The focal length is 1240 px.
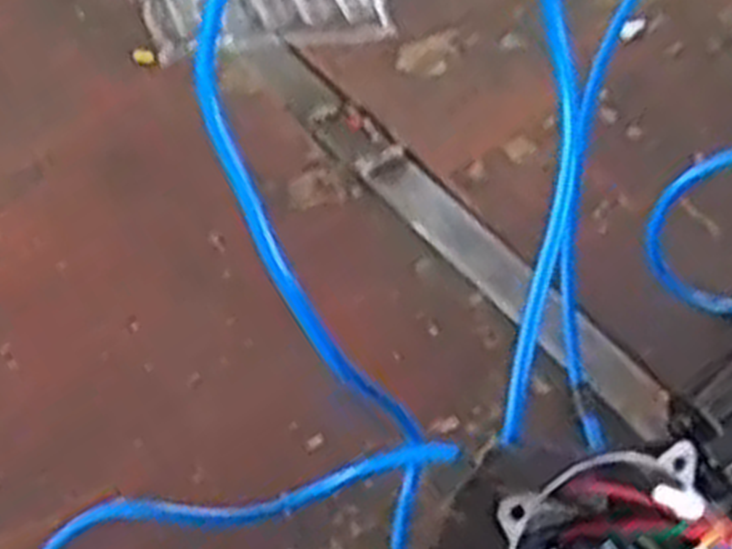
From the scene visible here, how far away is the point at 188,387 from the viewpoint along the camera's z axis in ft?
2.32

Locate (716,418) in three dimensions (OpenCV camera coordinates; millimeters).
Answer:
(170, 70, 619)

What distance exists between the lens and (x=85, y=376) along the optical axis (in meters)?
0.70

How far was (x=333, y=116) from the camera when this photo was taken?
0.85 meters

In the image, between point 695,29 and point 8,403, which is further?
point 695,29

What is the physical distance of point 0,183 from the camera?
790mm

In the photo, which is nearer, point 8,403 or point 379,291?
point 8,403

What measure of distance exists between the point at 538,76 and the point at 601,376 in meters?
0.26

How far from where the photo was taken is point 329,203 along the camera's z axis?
2.636ft

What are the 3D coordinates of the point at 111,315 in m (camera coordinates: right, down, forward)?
(-0.150, 0.024, 0.727)

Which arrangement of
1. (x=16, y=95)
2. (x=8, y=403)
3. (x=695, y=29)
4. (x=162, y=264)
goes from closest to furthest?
1. (x=8, y=403)
2. (x=162, y=264)
3. (x=16, y=95)
4. (x=695, y=29)

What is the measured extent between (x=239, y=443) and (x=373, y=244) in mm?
171

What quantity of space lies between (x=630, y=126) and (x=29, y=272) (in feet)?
1.42

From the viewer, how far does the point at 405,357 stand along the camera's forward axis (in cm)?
73.9

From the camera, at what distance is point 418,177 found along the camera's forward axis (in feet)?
2.73

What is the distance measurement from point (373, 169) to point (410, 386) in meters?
0.17

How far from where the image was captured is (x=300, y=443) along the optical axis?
69.3 centimetres

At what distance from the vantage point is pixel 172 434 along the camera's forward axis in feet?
2.26

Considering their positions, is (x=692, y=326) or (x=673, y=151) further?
(x=673, y=151)

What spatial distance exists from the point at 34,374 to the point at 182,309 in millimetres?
95

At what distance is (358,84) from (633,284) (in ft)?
0.78

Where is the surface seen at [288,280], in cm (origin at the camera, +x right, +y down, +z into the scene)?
(-3.4, 0.2, 54.3)

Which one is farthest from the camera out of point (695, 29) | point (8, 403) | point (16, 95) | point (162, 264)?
point (695, 29)
